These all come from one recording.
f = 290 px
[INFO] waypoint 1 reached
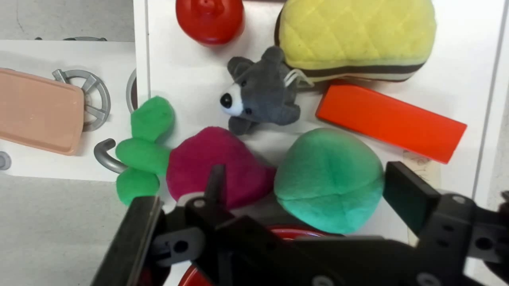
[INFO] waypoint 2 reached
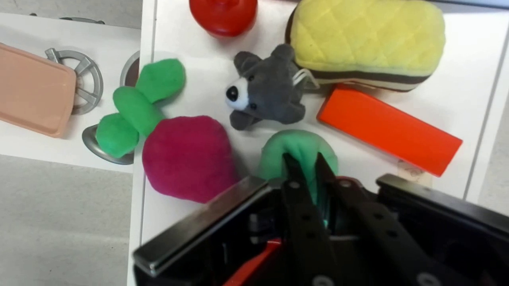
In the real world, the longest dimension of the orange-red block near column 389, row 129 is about 9.2 centimetres.
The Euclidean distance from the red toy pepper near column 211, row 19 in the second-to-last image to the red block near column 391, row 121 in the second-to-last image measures 13.1 centimetres.
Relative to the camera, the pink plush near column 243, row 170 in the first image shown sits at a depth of 18.2 centimetres.
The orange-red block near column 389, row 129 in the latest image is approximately 2.9 centimetres in width.
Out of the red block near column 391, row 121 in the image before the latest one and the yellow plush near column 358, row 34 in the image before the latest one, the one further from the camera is the red block.
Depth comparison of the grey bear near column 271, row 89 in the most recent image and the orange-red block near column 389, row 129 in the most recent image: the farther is the orange-red block.
